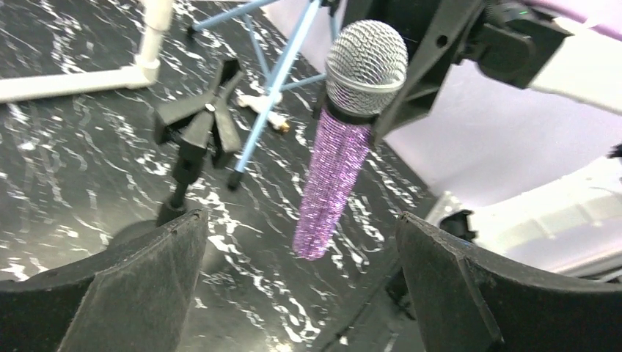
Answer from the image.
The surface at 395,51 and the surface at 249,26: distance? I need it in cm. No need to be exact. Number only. 72
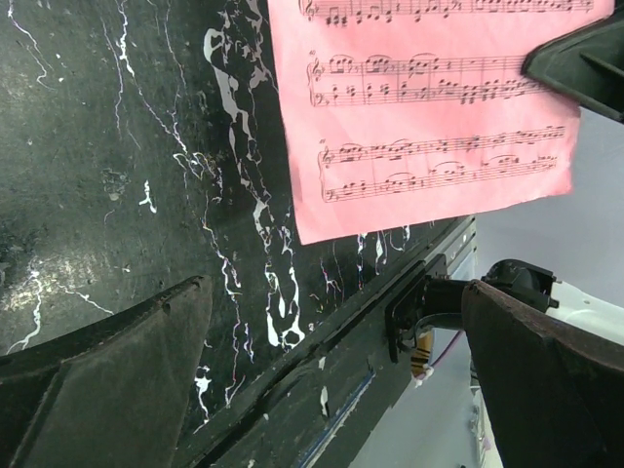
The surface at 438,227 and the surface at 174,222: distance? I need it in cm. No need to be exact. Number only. 46
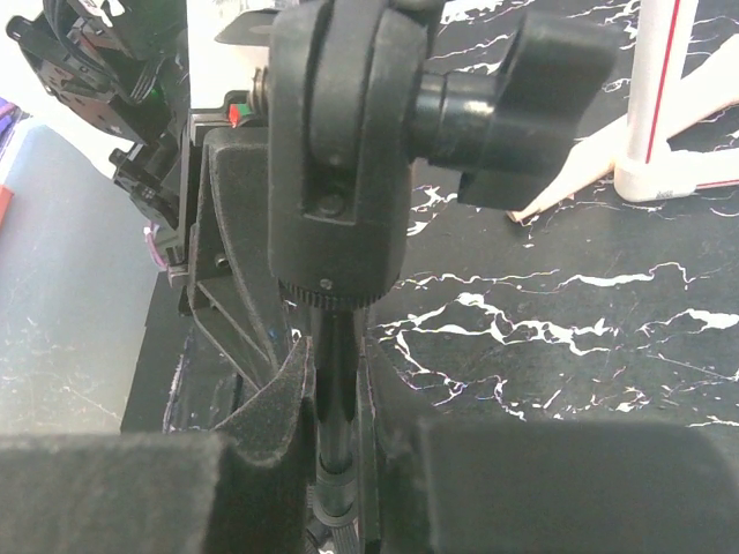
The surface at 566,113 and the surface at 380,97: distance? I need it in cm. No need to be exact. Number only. 3
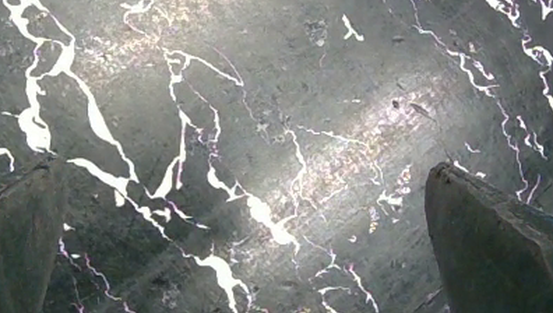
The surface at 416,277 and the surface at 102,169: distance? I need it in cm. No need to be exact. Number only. 16
